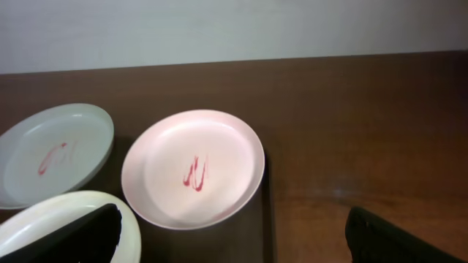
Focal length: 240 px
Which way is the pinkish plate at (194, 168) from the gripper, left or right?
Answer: Left
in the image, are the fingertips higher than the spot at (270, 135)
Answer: No
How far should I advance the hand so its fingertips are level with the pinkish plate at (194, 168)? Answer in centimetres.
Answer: Around 20.4 centimeters
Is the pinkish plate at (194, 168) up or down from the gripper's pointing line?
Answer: Down
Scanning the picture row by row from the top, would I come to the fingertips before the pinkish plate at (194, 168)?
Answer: No
